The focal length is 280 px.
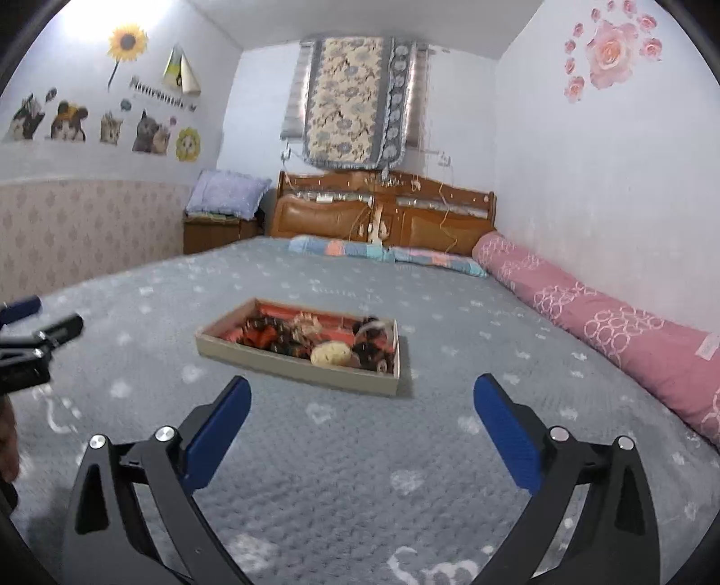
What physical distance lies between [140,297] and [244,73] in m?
2.681

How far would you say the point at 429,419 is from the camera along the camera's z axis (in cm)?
33.3

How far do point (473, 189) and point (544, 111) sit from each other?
3.155 feet

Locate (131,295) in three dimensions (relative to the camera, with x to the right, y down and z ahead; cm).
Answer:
(-62.1, 0.1, 55.7)

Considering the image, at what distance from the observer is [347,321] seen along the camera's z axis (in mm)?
608

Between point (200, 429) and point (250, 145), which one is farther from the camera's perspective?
point (250, 145)

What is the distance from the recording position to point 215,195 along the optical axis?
6.243ft

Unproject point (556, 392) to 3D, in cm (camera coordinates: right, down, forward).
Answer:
(34.9, 17.4, 38.5)

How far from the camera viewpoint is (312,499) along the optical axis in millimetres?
194

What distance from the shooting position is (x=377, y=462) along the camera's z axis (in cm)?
25.3

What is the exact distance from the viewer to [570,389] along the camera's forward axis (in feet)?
1.284

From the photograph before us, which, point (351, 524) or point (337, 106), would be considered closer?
point (351, 524)

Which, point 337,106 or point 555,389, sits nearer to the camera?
point 555,389

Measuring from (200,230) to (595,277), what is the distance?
254.5cm

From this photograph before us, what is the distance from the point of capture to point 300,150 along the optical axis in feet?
6.928

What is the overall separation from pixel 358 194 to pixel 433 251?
0.767 m

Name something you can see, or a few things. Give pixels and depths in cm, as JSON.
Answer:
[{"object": "long pink bolster", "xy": [599, 315], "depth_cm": 60.8}]

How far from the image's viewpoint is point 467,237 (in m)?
1.958
